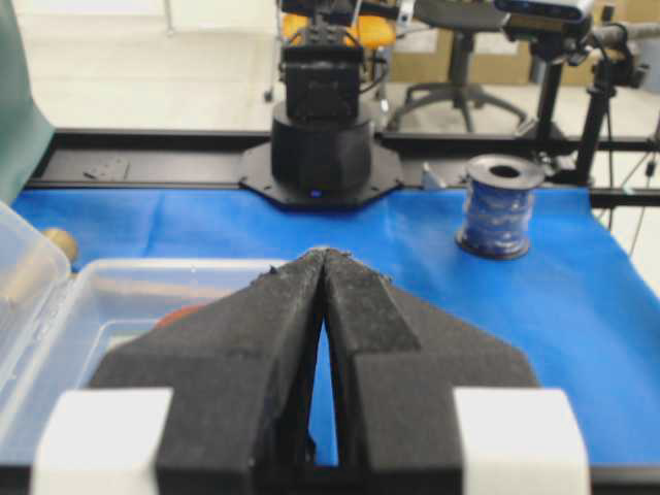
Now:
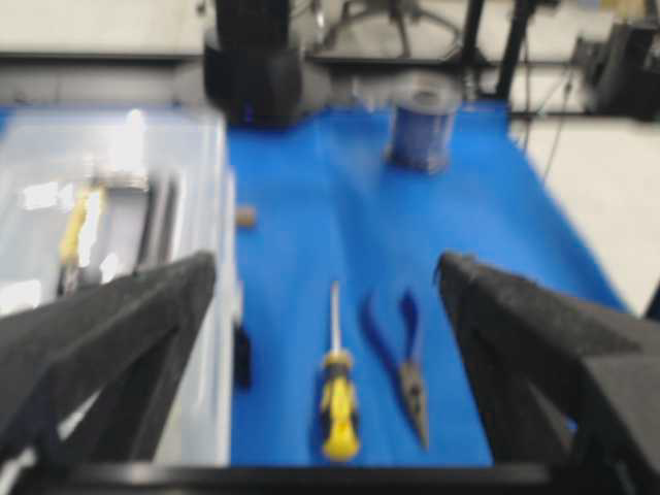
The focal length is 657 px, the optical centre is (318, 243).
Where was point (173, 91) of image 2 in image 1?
[240, 169]
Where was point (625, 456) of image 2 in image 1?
on the gripper
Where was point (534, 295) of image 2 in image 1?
on the gripper
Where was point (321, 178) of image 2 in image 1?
[390, 259]
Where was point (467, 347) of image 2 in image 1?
on the gripper
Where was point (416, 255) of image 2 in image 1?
hidden
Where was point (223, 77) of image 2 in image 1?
[290, 155]
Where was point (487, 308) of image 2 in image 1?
on the gripper
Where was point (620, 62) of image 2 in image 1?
out of view
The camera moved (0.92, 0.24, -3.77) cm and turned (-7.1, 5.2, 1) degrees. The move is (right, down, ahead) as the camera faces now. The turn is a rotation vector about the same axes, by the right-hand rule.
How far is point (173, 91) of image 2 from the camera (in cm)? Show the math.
Match in image 1: (240, 169)
Lens distortion: small
Without the rotation = (240, 169) rotated by (7.1, -5.2, -1) degrees = (174, 85)
Disparity in y = 85 − 91 = -6 px, too small to triangulate
Depth by eye ≈ 77.5 cm
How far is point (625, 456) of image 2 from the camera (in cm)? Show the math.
Match in image 1: it moves with the camera, so can't triangulate
Depth by eye ≈ 8.5 cm
